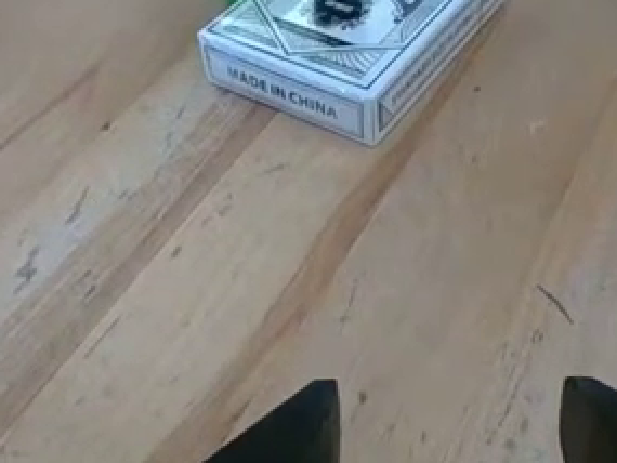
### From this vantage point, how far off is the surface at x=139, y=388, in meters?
approx. 0.167 meters

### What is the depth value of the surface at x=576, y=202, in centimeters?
approx. 19.0 centimeters

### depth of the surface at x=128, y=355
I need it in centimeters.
approx. 17.4 centimeters

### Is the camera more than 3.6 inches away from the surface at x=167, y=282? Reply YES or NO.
YES

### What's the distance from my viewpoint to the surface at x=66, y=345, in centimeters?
approx. 17.8 centimeters

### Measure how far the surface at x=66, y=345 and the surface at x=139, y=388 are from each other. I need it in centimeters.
approx. 2.5 centimeters

